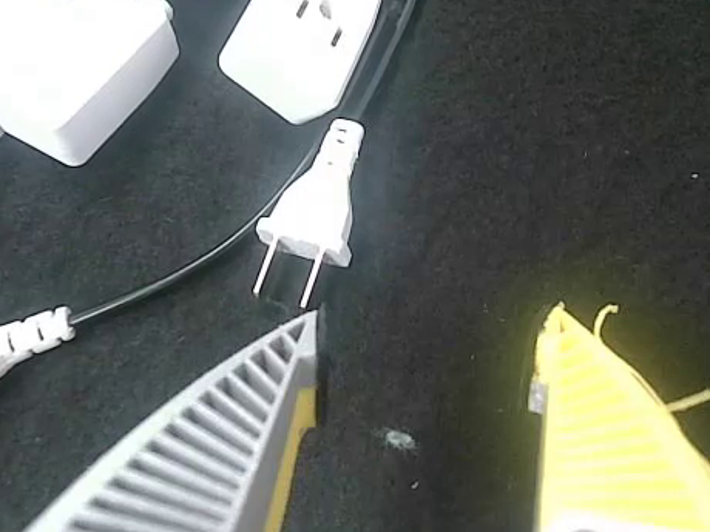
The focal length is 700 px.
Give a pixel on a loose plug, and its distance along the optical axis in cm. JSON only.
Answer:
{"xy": [307, 215], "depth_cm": 17.7}

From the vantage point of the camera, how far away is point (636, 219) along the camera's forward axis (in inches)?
7.19

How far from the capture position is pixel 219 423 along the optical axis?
0.10 meters

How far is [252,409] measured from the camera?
0.330ft

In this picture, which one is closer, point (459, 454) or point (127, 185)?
point (459, 454)

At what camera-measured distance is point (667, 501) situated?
83mm

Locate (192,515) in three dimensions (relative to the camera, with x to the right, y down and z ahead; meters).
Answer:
(-0.018, 0.028, 0.082)

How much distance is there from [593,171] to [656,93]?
3.2cm

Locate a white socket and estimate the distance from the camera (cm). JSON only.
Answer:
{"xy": [303, 19], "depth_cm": 18.1}

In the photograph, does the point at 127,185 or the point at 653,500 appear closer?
the point at 653,500

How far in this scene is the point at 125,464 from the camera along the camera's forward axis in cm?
8.8

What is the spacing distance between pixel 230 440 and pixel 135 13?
146 mm

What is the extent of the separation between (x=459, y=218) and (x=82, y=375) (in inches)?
4.10

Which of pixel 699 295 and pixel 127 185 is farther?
pixel 127 185

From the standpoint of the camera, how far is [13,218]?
0.20 m

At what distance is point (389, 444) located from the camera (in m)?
0.17

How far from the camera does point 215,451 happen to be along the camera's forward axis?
91mm

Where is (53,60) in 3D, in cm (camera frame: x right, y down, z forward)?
(-8.0, -5.5, 18.9)

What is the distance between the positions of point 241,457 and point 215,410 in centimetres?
1.0
